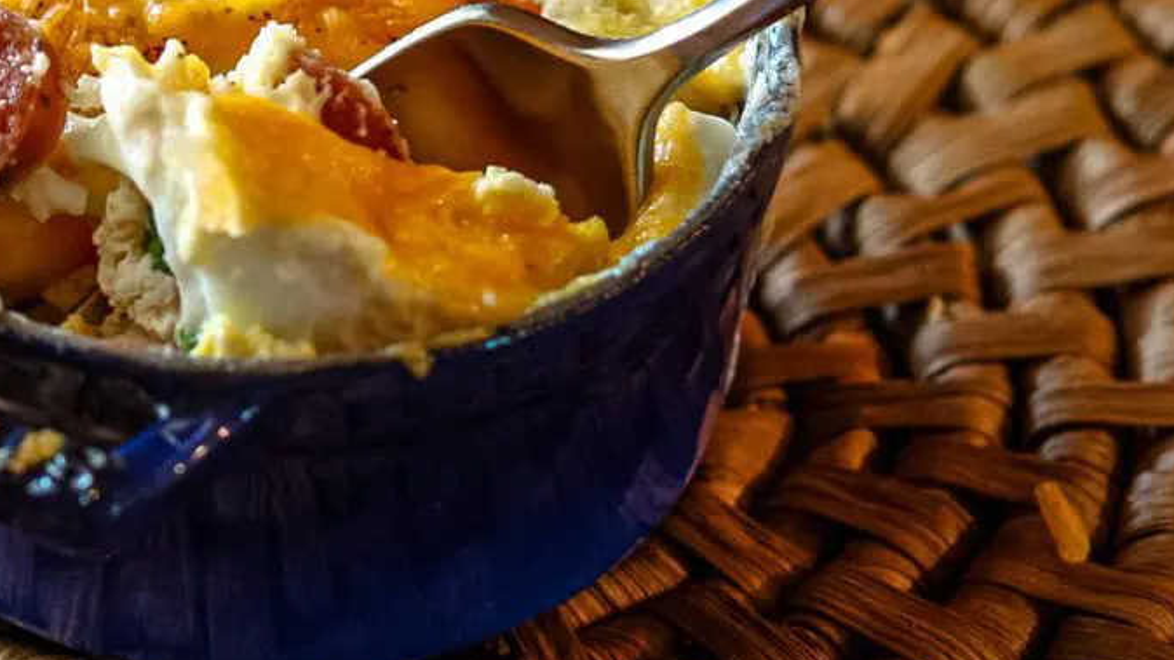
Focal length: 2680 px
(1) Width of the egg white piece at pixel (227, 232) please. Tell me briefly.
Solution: roughly 2.5 cm
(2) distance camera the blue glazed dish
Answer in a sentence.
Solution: I'd estimate 25.1 cm.
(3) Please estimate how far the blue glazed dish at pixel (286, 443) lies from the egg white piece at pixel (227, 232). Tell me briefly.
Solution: Looks like 2.1 cm.
